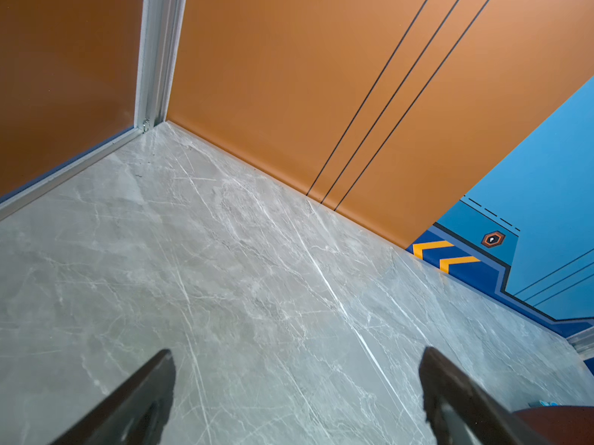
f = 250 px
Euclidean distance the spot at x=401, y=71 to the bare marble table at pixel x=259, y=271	37 cm
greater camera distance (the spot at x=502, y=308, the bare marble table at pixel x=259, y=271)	the spot at x=502, y=308
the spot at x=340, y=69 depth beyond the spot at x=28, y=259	19 cm
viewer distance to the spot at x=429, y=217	56 cm
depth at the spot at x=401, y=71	41 cm
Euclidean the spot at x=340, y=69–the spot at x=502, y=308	64 cm
